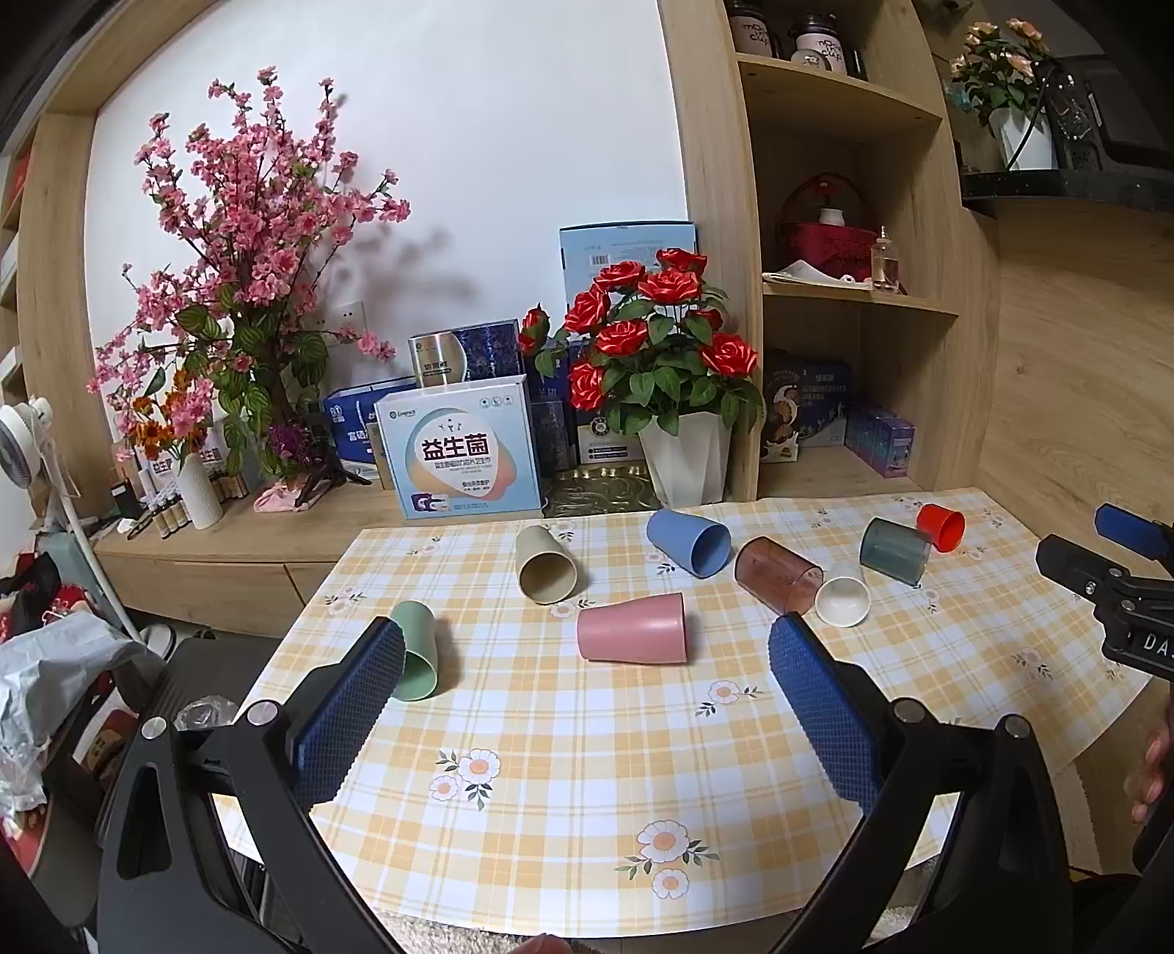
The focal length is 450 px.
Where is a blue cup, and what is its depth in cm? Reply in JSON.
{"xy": [690, 541], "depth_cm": 54.1}
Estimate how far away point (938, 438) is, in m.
0.68
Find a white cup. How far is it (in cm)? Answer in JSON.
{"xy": [841, 601], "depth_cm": 45.1}
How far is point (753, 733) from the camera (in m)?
0.35
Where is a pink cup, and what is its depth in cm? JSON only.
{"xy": [637, 630], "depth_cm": 41.7}
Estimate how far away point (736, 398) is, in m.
0.61
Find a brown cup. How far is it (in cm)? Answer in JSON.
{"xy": [768, 571], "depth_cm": 48.4}
